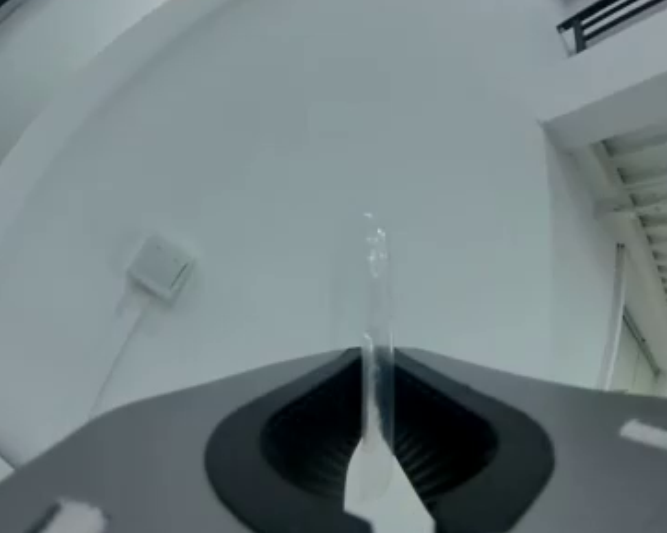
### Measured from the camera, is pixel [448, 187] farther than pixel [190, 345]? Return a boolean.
true

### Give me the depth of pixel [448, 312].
655 mm

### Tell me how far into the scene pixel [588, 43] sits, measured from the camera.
955 mm

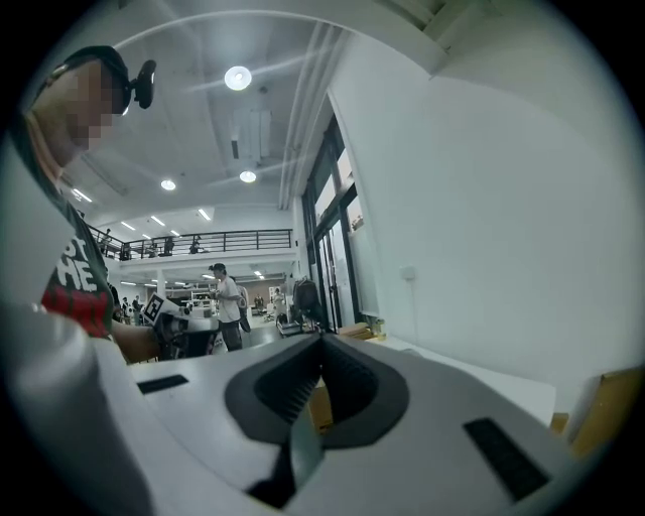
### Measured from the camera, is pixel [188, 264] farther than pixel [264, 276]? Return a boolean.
false

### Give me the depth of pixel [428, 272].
814 mm

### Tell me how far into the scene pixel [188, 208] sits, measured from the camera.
5090 mm

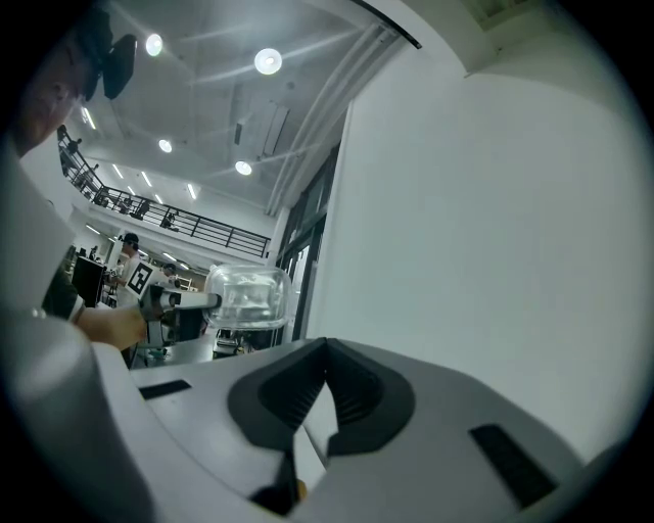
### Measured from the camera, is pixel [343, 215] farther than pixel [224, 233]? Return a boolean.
false

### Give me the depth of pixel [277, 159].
3975 mm

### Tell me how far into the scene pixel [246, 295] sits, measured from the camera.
287 mm

